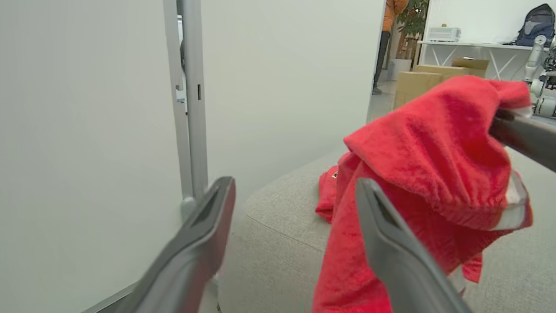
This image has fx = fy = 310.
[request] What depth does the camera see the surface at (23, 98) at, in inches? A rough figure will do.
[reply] 18 inches
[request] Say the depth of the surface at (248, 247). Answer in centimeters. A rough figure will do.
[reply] 48 centimeters
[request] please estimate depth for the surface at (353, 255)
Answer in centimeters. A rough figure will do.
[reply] 16 centimeters
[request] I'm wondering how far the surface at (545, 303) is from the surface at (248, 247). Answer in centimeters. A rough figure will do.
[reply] 38 centimeters
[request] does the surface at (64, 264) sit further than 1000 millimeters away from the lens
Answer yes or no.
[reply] No
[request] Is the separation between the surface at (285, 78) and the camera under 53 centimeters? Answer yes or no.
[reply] No
